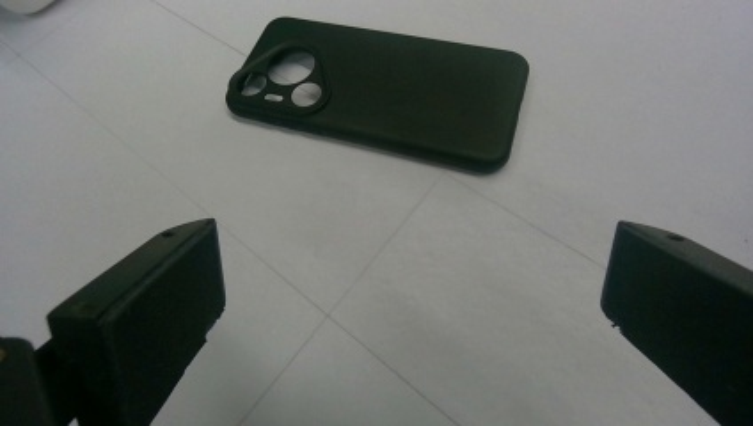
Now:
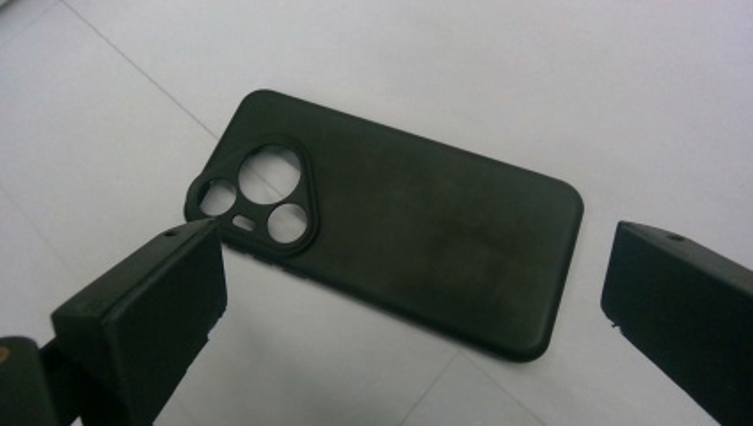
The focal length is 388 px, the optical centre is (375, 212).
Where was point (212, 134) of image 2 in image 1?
[242, 53]
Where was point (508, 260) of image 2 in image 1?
[474, 102]
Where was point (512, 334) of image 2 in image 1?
[480, 148]
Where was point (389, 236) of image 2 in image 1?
[384, 96]
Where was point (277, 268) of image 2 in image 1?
[300, 131]
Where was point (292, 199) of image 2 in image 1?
[309, 79]
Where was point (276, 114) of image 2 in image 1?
[293, 30]
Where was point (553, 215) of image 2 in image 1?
[505, 72]
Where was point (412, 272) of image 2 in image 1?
[403, 116]
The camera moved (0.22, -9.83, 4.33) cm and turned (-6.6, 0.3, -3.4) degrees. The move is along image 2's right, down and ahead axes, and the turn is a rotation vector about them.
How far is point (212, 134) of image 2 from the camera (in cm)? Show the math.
In image 1: (242, 53)
Lens distortion: small
Without the rotation = (242, 53) rotated by (6.6, -0.3, 3.4) degrees = (244, -11)
Shift in y = -11 - 134 = -145 px
Pixels from centre = -11 - 212 = -223 px
Depth = (focal length * move down - pixels from centre * move ahead) / shift = (388 * (-9.83) - (-223) * 4.33) / (-145) = (-3814.04 - (-965.59)) / (-145) = -2848.45 / (-145) = 19.6 cm
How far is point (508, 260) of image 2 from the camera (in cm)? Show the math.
In image 1: (474, 102)
Lens distortion: small
Without the rotation = (474, 102) rotated by (6.6, -0.3, 3.4) degrees = (484, 58)
Shift in y = 58 - 260 = -202 px
Pixels from centre = 58 - 212 = -154 px
Depth = (focal length * move down - pixels from centre * move ahead) / shift = (388 * (-9.83) - (-154) * 4.33) / (-202) = (-3814.04 - (-666.82)) / (-202) = -3147.22 / (-202) = 15.6 cm
